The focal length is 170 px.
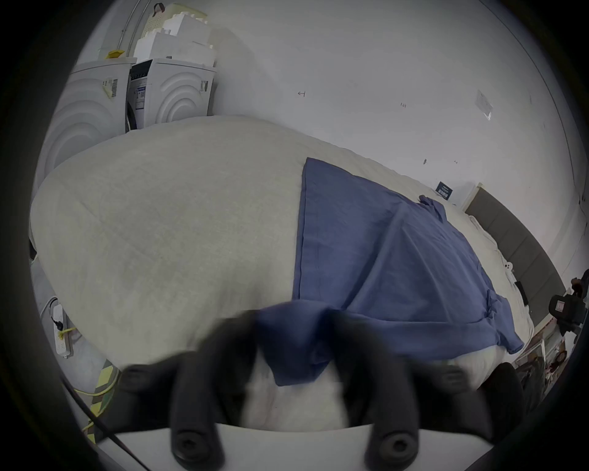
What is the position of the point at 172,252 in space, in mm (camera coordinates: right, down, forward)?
(-116, 16, 140)

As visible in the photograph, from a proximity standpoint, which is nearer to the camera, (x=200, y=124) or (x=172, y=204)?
(x=172, y=204)

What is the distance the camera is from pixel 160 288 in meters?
0.113

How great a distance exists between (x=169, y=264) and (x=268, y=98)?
48.57 inches

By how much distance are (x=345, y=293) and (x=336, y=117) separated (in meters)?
1.155

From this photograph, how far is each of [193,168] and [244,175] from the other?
96mm

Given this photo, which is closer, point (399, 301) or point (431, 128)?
point (399, 301)

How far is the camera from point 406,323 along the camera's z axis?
149 mm

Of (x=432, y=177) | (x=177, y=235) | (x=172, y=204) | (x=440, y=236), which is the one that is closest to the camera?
(x=177, y=235)

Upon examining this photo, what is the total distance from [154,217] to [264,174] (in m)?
0.205

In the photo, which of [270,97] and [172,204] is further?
[270,97]

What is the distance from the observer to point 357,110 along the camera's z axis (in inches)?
34.86

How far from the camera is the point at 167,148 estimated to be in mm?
302

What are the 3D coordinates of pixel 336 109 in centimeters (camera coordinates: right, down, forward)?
(26.6, -81.3, 90.9)

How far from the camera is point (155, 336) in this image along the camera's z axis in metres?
0.087

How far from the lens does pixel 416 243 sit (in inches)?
10.87

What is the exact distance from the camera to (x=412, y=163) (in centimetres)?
101.1

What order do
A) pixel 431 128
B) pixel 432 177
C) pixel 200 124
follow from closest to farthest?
pixel 200 124
pixel 431 128
pixel 432 177

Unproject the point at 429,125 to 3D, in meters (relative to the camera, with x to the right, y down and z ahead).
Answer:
(0.938, -0.776, 0.811)

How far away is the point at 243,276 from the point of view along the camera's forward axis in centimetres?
14.8

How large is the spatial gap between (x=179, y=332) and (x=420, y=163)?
1477 mm

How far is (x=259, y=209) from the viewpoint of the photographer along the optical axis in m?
0.225

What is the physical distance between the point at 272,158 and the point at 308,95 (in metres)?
0.890
